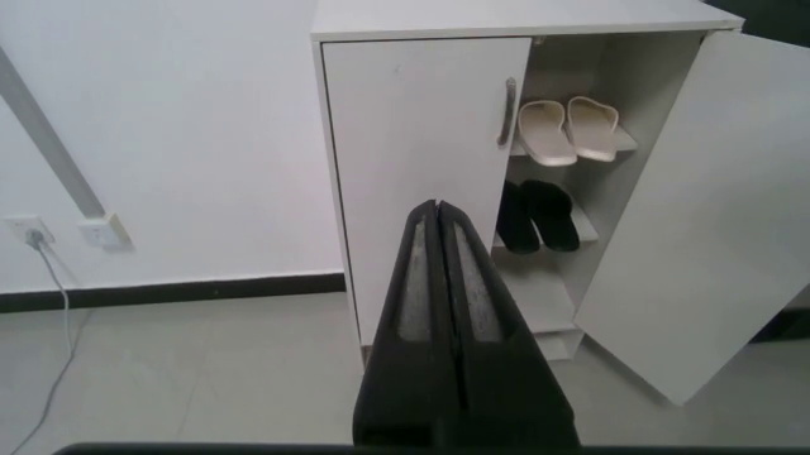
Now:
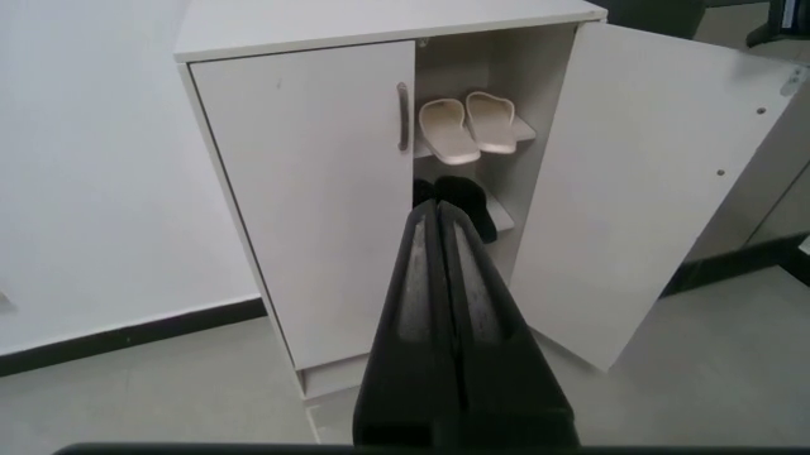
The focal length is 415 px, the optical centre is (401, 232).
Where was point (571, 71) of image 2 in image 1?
[690, 82]
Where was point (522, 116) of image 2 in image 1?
[624, 126]
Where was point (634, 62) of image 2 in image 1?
[767, 77]
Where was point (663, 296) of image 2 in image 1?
[755, 339]
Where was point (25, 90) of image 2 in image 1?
[174, 60]
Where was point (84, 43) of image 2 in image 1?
[226, 22]
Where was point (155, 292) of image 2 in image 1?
[245, 253]
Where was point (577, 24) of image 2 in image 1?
[706, 33]
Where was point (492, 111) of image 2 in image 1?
[593, 118]
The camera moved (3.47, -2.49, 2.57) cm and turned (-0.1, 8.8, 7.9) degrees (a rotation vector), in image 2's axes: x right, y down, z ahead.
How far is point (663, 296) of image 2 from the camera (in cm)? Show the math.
Same point in image 1: (755, 339)
Lens distortion: small
Without the rotation = (755, 339) rotated by (0.1, -8.8, -7.9) degrees = (667, 287)
Parallax in y = 287 - 296 = -9 px, too small to triangulate
Depth ≈ 128.5 cm
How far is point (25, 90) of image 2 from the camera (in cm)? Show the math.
Same point in image 1: (174, 60)
Lens distortion: small
Without the rotation = (174, 60) rotated by (0.1, -8.8, -7.9) degrees = (58, 81)
Parallax in x = 58 - 25 = 33 px
Pixels from centre = 58 - 401 = -343 px
Depth = (focal length · move right - pixels from centre · move ahead) / parallax = (415 · 3.47 - (-343) · 2.57) / 33 = (1440.05 - (-881.51)) / 33 = 2321.56 / 33 = 70.4 cm
